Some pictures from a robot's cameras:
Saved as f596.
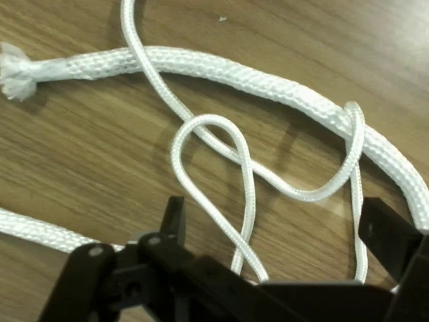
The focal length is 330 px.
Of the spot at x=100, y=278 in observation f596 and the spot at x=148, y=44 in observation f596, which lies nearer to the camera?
spot at x=100, y=278 in observation f596
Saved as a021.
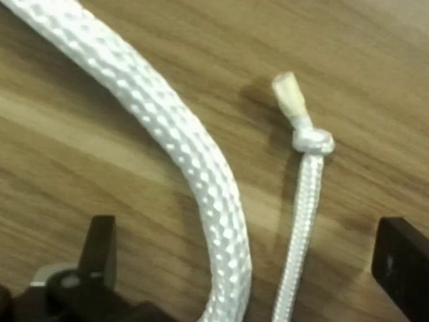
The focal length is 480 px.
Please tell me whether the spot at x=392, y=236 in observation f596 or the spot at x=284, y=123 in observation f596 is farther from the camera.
spot at x=284, y=123 in observation f596
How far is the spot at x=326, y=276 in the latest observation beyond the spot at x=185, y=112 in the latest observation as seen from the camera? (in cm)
2.9
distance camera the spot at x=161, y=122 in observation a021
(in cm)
14.6
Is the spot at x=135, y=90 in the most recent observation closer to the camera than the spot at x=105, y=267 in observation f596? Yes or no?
no
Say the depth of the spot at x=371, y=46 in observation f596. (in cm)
19.3
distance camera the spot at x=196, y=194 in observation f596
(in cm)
20.6
